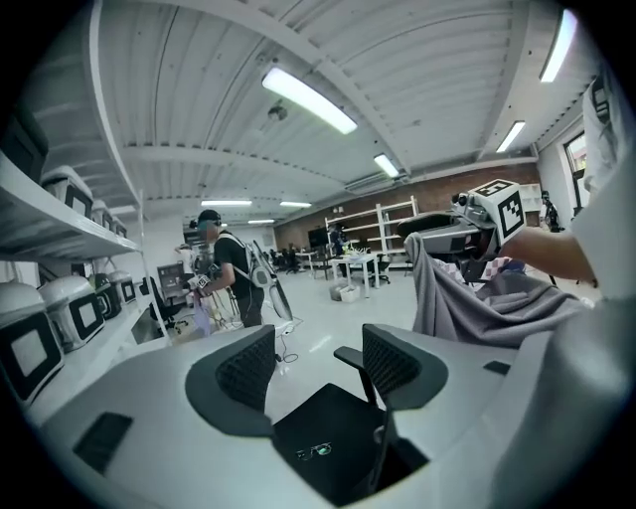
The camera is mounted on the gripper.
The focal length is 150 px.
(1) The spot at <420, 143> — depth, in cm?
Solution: 229.6
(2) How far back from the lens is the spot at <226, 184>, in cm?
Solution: 296.7
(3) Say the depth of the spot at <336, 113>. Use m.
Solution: 1.239
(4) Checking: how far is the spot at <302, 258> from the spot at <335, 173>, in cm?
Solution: 329.6
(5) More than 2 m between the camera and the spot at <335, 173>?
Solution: yes
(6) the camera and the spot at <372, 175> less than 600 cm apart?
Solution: yes
